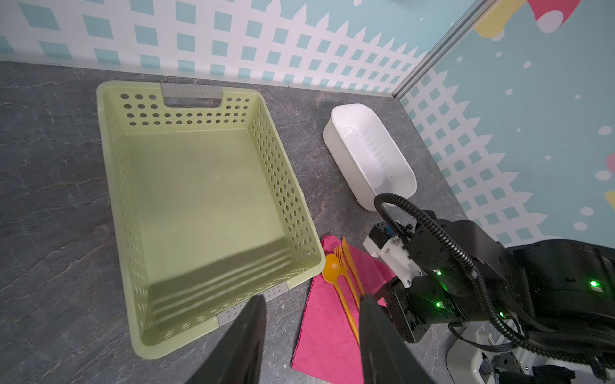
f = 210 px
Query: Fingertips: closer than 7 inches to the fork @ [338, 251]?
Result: No
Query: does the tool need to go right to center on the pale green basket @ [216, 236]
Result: No
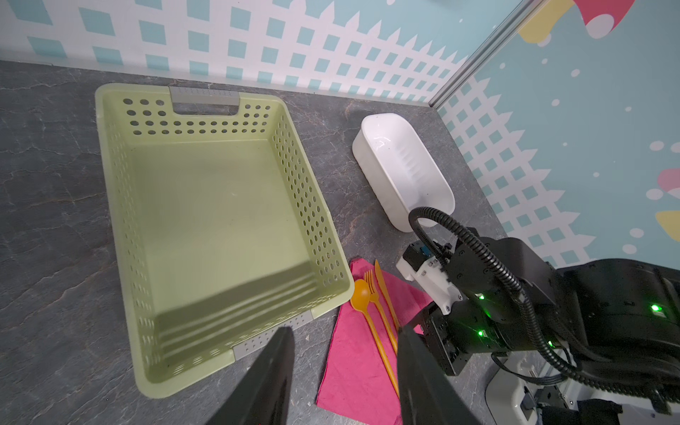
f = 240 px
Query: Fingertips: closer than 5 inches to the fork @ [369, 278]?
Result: No
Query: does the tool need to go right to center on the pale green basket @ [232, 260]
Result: No
